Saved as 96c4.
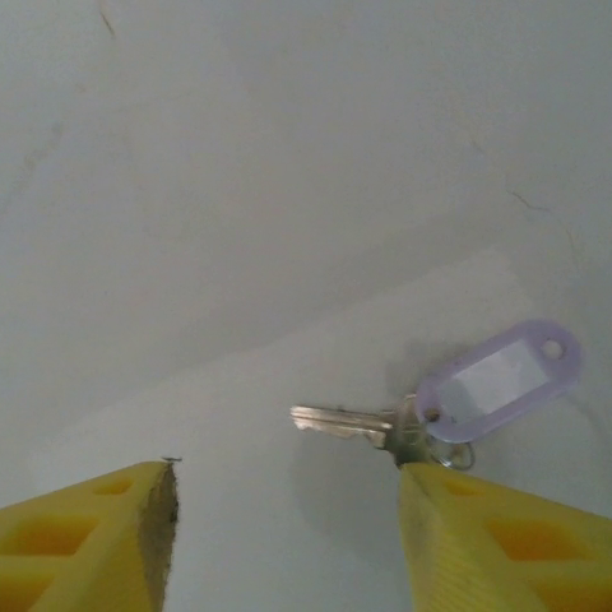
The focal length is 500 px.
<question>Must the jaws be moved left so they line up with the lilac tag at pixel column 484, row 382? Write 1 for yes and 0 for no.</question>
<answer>0</answer>
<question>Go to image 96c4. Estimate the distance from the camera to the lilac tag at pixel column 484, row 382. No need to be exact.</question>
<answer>roughly 15 centimeters</answer>
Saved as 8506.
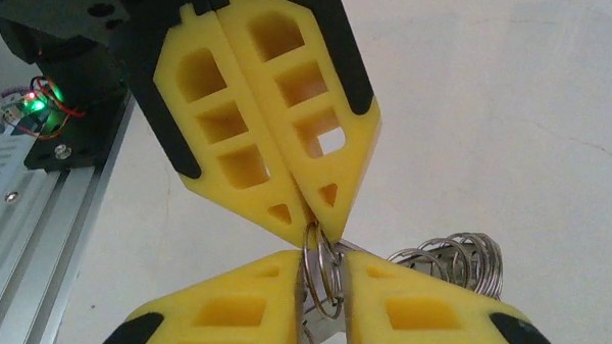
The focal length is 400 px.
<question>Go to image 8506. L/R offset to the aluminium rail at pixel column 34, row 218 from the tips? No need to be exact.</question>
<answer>left: 23 centimeters</answer>
